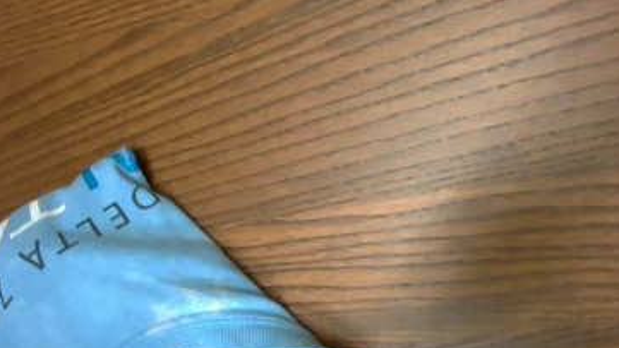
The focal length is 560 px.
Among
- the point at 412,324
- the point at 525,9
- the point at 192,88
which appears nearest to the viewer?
the point at 525,9

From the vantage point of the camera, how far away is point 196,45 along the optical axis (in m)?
0.31

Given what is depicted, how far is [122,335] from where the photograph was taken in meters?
0.31

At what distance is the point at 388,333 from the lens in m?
0.28

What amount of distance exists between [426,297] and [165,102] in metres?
0.18

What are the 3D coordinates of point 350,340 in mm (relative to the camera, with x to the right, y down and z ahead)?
(22, 86, 287)

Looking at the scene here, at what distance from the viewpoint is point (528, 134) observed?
25.7 centimetres

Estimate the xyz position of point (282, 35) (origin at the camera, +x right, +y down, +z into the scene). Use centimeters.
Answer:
(-1.4, -7.2, 29.3)

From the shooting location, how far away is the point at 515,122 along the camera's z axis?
259 millimetres

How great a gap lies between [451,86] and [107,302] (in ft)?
0.71

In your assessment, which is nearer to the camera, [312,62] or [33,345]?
[312,62]

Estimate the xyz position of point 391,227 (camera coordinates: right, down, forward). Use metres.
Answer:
(0.042, 0.027, 0.278)

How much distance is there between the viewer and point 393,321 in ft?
0.92

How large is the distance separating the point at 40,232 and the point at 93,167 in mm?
49

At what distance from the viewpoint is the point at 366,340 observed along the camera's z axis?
0.28 m

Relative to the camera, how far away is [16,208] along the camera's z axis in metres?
0.35

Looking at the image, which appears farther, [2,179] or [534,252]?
[2,179]

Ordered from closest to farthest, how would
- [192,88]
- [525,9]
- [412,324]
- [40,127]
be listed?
1. [525,9]
2. [412,324]
3. [192,88]
4. [40,127]

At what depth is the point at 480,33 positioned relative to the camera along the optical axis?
262mm

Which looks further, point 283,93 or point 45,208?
point 45,208

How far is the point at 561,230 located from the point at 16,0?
33.5 cm

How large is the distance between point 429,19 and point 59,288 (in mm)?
249

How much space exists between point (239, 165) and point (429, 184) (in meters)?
0.10
